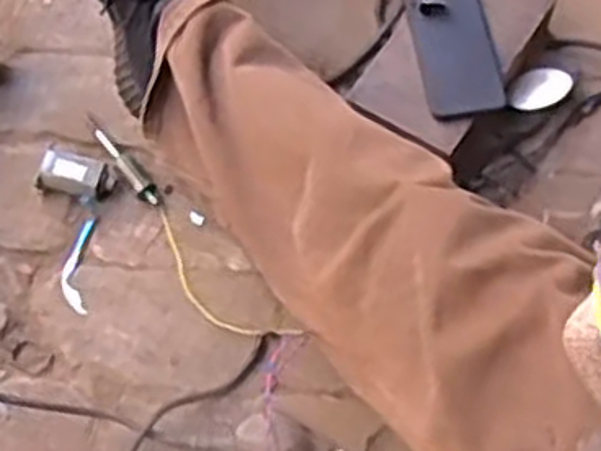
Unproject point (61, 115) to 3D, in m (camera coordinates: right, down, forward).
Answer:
(-0.244, -0.112, 1.046)

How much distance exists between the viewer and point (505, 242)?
66.8 cm

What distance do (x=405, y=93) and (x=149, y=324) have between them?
32.5cm

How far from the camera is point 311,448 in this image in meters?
0.89

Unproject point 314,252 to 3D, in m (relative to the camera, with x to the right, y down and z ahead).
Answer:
(0.010, 0.020, 0.776)

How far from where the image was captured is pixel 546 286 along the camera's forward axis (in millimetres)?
627

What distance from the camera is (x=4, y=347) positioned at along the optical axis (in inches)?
37.97

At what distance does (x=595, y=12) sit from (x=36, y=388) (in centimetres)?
68.2

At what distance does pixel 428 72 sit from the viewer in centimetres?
98.5

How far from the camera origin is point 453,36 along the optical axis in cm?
100.4

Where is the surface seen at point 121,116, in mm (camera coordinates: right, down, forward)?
(-180, -109, 1035)

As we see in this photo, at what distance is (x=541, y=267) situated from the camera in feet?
2.09

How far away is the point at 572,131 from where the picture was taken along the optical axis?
1.04 m

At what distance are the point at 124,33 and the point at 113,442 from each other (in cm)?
36.9

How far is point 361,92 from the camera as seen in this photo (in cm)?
102.8

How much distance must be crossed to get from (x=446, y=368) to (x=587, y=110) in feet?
1.64

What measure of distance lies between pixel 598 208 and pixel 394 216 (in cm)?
38.0
